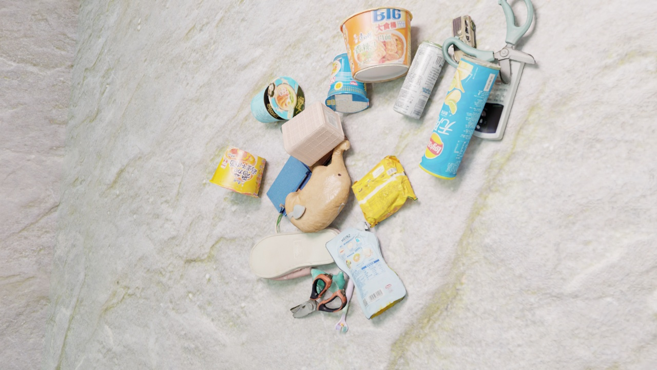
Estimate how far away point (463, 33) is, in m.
0.87
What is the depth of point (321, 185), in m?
1.02
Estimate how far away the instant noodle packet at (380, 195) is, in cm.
97.2
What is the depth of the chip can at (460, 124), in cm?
83.5
